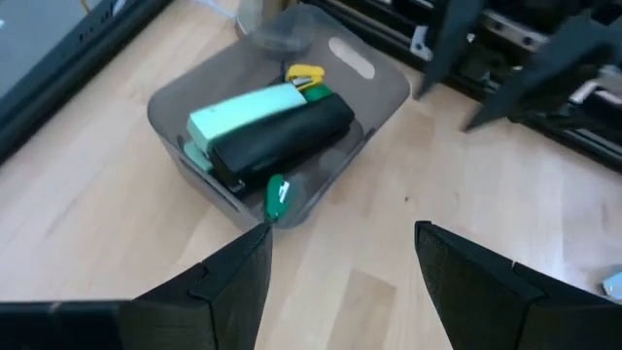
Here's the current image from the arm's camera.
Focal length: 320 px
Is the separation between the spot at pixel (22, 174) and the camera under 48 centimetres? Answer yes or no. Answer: yes
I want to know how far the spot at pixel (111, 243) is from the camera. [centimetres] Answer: 24.7 centimetres
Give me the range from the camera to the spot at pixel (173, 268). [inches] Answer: 9.9 inches
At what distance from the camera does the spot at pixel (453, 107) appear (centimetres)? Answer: 40.7 centimetres
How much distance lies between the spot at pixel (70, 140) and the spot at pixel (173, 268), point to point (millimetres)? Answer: 145 millimetres
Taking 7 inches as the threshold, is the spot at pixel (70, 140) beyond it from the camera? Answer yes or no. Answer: yes
